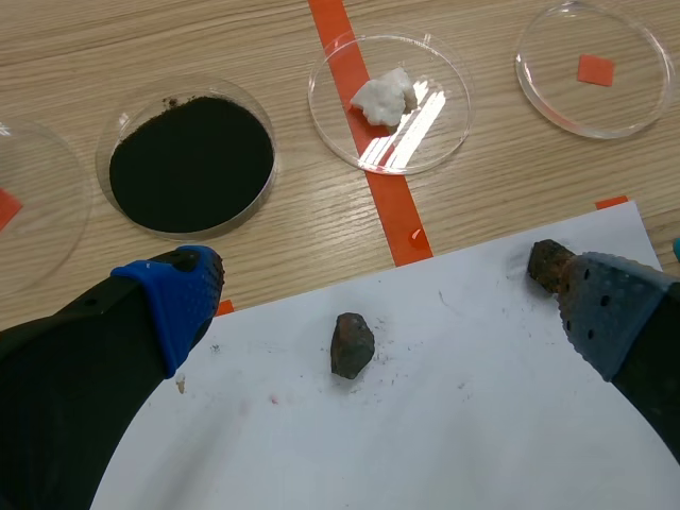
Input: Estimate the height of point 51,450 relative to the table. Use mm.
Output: 132 mm
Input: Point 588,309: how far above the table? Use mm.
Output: 104 mm
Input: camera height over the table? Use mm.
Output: 202 mm
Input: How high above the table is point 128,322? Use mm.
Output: 120 mm
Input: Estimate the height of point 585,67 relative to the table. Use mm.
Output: 0 mm
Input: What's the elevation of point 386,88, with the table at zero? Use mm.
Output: 15 mm
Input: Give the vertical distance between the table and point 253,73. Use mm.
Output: 0 mm
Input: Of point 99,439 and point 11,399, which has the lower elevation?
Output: point 99,439
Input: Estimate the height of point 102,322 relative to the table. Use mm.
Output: 127 mm
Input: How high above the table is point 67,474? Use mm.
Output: 127 mm
